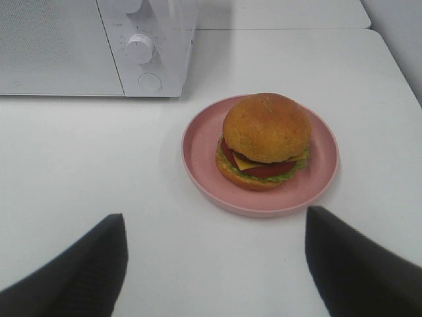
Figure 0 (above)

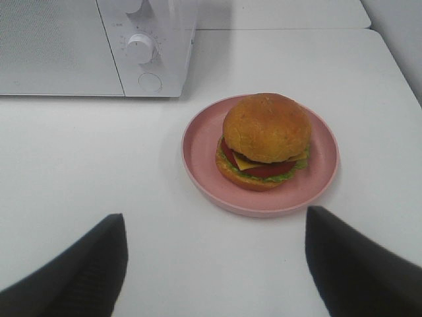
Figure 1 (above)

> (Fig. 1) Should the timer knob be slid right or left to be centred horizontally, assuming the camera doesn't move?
right
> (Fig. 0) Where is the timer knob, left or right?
left
